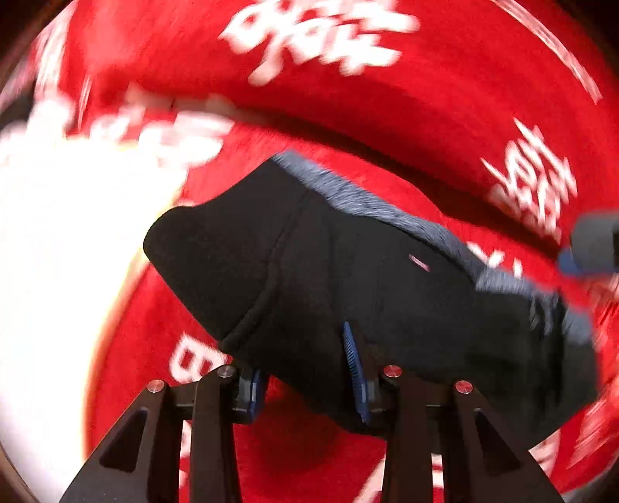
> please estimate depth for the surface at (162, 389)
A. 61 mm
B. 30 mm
A. 61 mm
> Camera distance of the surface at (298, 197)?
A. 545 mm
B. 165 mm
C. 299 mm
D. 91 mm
B. 165 mm
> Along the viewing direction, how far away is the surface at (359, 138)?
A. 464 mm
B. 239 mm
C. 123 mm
B. 239 mm
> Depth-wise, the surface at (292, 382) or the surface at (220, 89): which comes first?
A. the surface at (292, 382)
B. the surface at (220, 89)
A. the surface at (292, 382)
